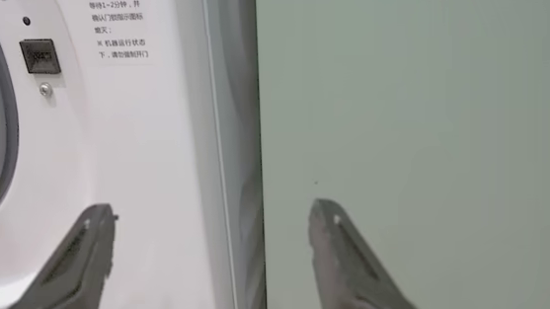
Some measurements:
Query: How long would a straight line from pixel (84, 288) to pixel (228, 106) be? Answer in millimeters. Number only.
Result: 210
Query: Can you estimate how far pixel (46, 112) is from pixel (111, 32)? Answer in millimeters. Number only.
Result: 94
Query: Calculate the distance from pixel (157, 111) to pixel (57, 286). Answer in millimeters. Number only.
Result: 205
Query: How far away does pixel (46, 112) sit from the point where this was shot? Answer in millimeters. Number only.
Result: 302
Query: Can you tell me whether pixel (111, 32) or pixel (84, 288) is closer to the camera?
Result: pixel (84, 288)
